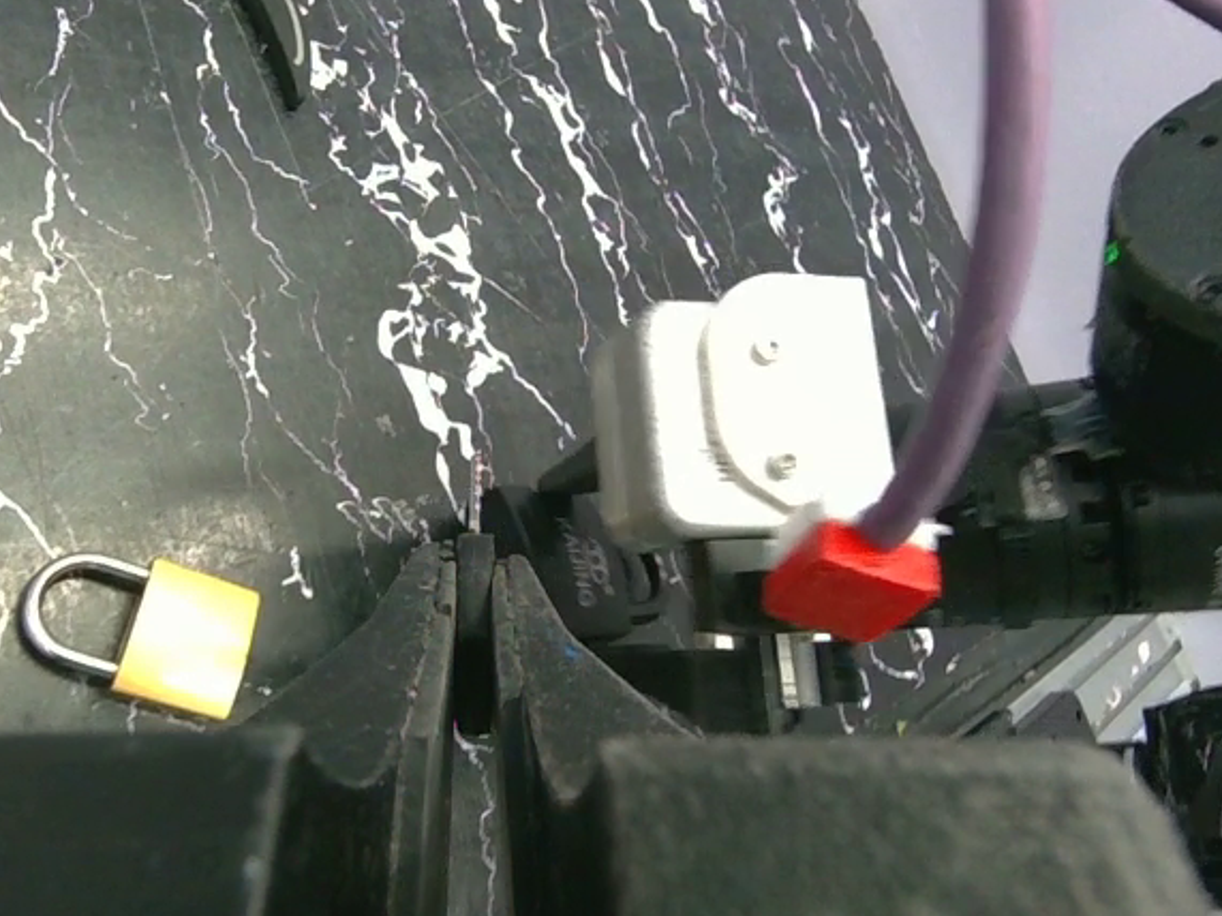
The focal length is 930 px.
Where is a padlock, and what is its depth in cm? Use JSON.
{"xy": [180, 666], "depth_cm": 23.7}
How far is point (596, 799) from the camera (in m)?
0.038
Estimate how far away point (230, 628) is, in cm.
24.8
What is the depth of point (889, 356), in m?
0.547
